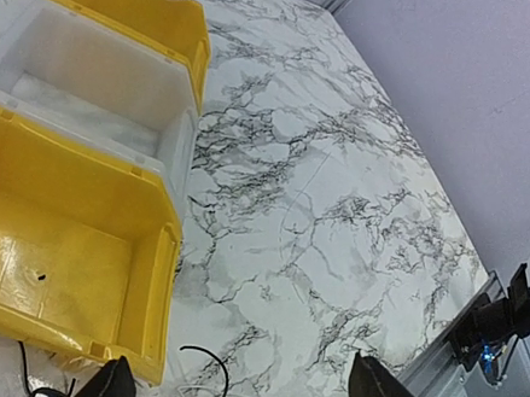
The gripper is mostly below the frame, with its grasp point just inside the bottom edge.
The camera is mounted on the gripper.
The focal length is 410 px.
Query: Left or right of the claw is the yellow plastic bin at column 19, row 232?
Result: Horizontally, the yellow plastic bin at column 19, row 232 is offset from the gripper to the left.
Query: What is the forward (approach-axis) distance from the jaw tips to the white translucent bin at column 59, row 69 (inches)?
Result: Moving straight along its axis, the tool tip reaches the level of the white translucent bin at column 59, row 69 after 10.6 in.
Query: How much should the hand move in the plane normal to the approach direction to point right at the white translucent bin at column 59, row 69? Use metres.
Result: To center the white translucent bin at column 59, row 69 on the tool axis, the gripper moves 0.158 m left and 0.030 m up.
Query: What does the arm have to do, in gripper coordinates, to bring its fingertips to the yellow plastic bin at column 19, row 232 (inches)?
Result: Using the gripper's own axes, the move from the fingertips to the yellow plastic bin at column 19, row 232 is 6.0 in left, 2.3 in down and 5.9 in forward.
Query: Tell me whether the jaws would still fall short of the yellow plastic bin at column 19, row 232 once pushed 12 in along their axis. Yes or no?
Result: no
